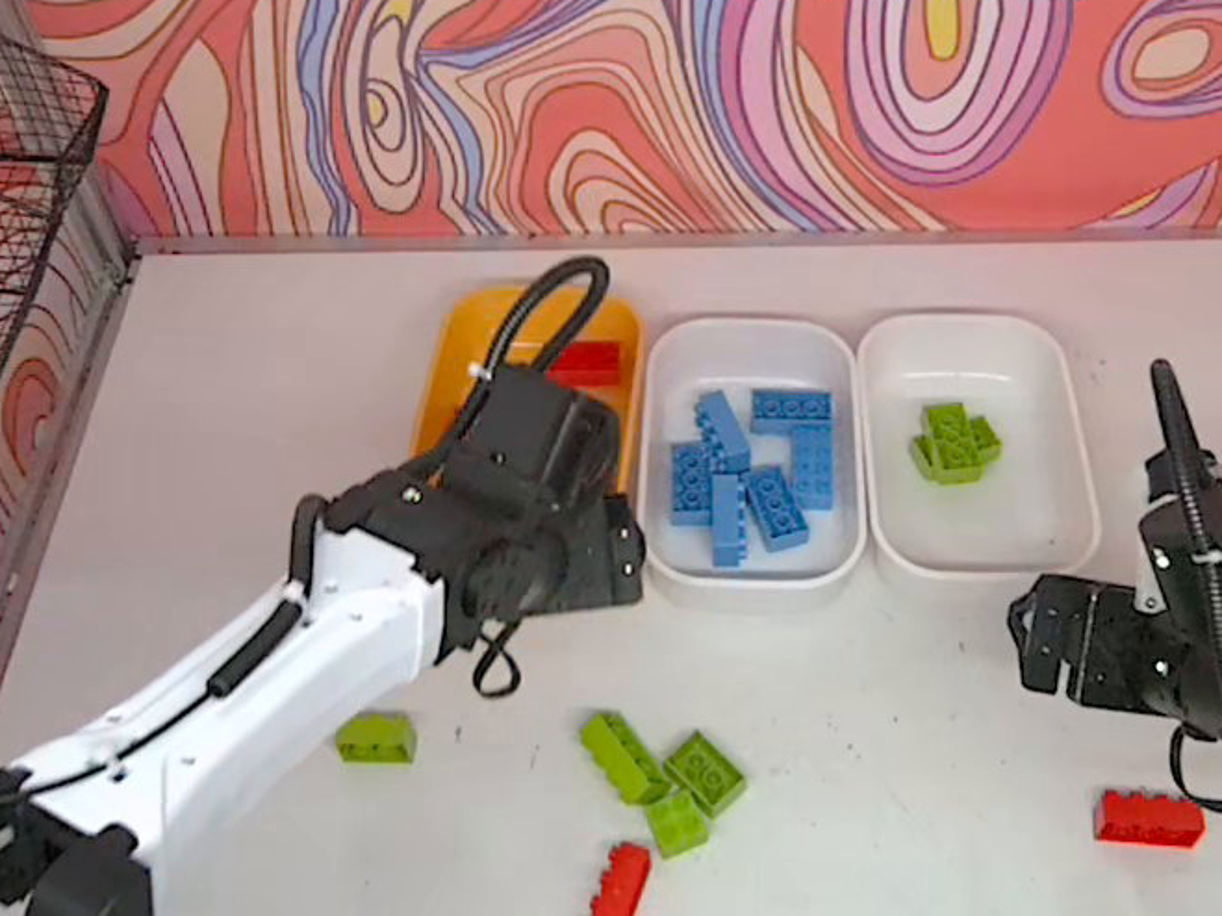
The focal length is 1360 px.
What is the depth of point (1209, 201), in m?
1.27
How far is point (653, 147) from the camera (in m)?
1.22
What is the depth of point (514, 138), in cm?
120.4
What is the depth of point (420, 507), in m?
0.62
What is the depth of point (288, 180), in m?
1.24
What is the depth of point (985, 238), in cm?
128.8
